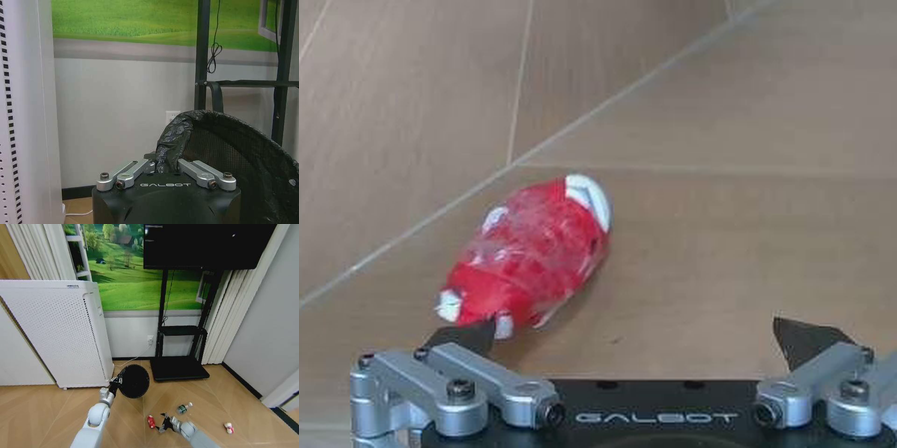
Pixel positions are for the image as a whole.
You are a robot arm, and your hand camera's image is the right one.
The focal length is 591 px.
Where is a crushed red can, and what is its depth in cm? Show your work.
Pixel: (526, 253)
Edge pixels: (481, 226), (579, 290)
Size in the image = sqrt((579 - 481)**2 + (290 - 226)**2) = 117 px
Physical size ~ 5.1 cm
Depth = focal length * physical size / size in the image = 591 * 5.1 / 117 = 25.8 cm
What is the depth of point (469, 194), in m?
0.309
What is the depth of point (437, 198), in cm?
30.7
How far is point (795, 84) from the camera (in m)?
0.369
